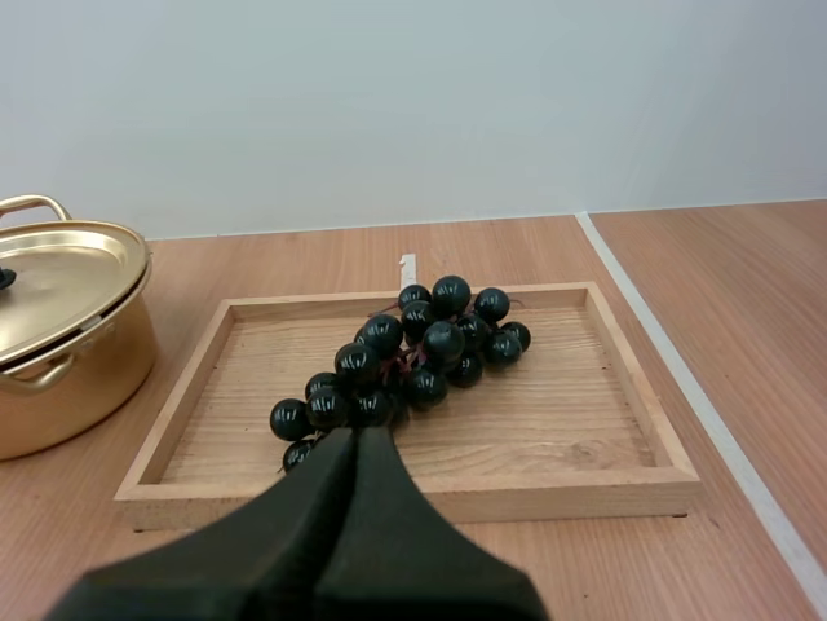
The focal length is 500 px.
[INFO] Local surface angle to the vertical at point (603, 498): 4°
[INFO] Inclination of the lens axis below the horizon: 36°
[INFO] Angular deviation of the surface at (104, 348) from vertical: 21°
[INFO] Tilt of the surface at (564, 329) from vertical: 89°
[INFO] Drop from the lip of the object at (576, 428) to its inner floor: 1.6 centimeters
